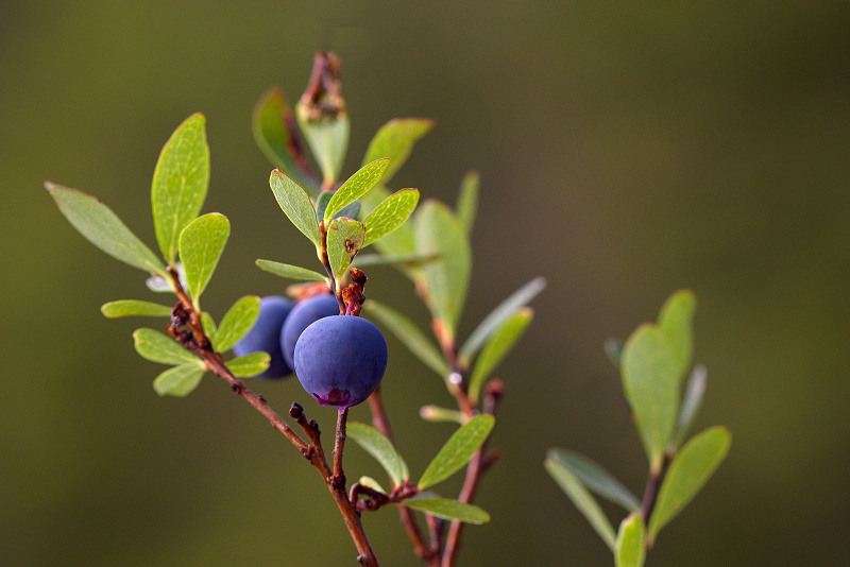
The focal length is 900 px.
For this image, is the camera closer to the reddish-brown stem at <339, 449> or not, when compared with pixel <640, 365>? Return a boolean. True
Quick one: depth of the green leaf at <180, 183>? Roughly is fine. 3 inches
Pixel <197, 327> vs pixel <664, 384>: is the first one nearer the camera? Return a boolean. True
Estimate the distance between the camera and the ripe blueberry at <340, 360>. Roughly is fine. 3 inches
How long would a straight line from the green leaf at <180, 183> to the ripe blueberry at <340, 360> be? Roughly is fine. 1 inch
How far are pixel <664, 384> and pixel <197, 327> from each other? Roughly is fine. 2 inches
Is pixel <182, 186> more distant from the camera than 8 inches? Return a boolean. False
